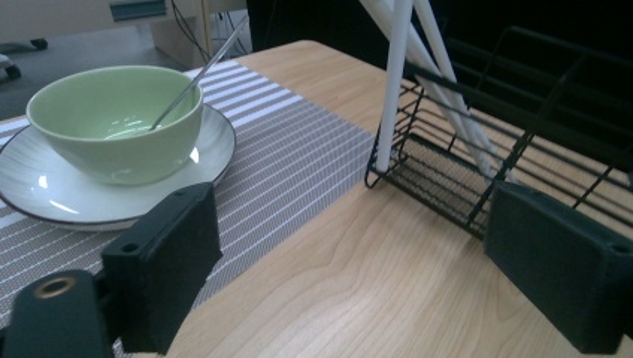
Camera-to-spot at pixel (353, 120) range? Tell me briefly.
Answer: Close to 40.3 centimeters.
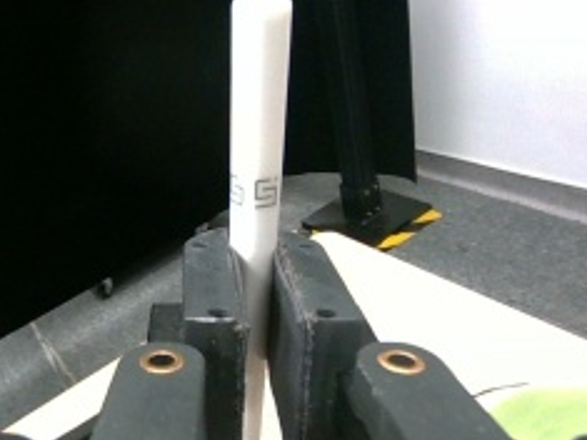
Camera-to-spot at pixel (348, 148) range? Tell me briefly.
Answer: Close to 165.5 centimeters.
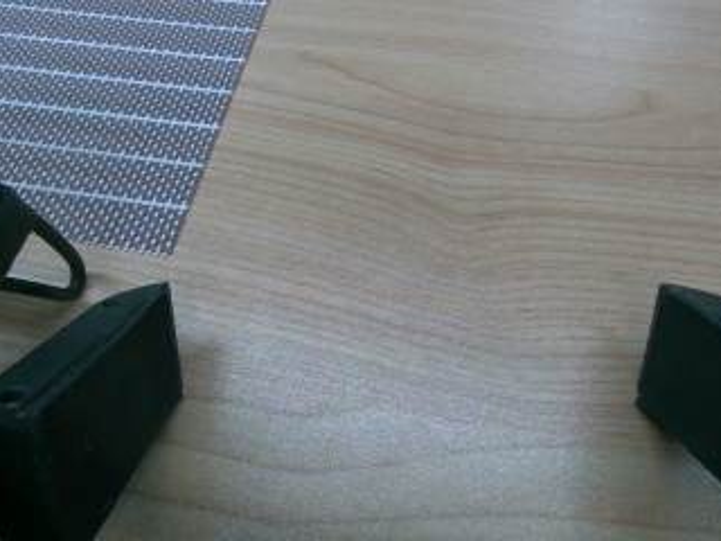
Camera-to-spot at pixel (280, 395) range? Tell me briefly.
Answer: Close to 9.6 centimeters.
